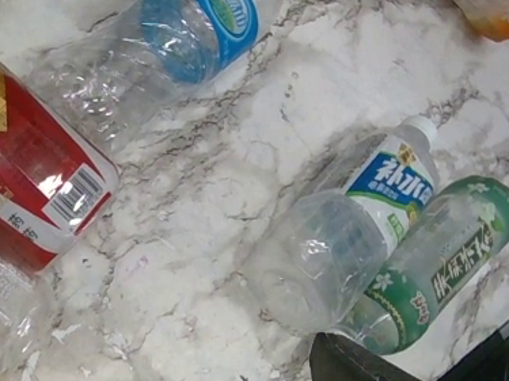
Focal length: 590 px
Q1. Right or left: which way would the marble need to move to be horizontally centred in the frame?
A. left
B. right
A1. A

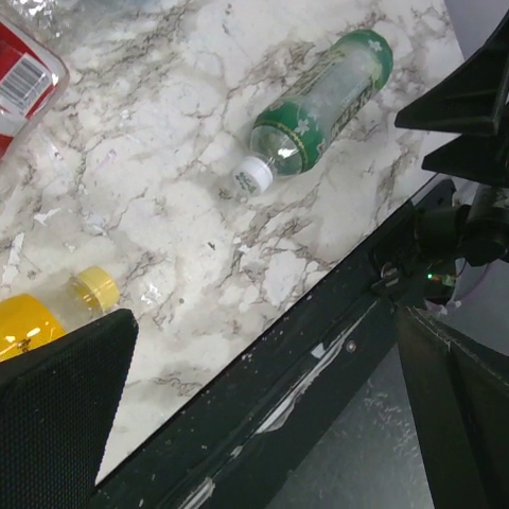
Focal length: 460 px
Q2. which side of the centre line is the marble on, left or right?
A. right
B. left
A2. B

